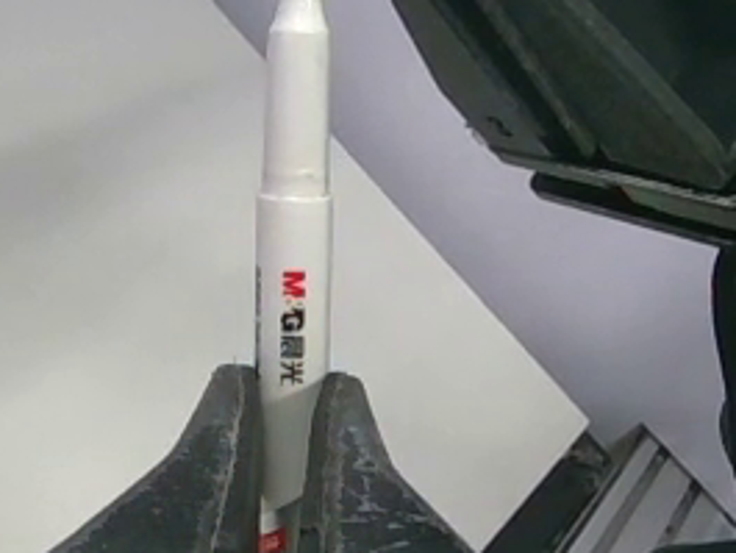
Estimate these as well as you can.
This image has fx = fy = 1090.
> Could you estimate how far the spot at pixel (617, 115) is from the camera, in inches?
~6.3 in.
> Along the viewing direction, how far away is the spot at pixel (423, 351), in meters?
~0.624 m.
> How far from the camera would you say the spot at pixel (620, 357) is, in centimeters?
~70.2 cm.
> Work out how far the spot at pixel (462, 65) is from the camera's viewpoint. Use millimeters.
~174 mm.
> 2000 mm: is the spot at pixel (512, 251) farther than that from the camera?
No.
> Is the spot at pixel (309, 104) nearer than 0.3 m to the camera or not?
Yes.
